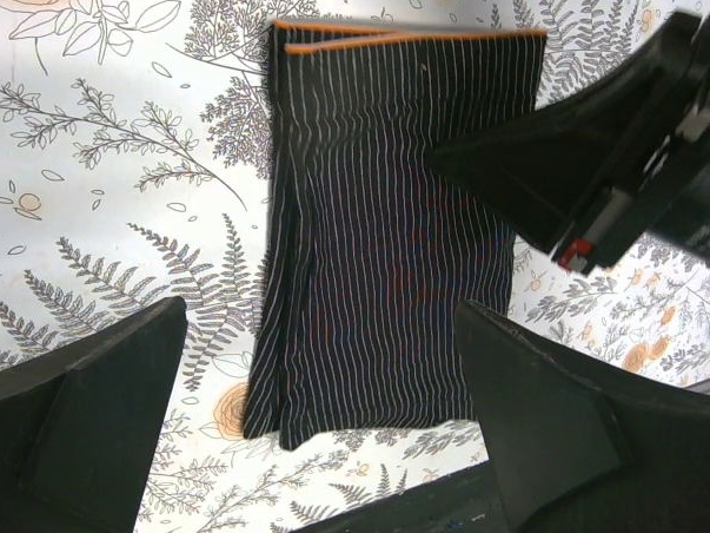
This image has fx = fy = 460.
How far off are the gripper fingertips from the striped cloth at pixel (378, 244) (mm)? Approx. 122 millimeters
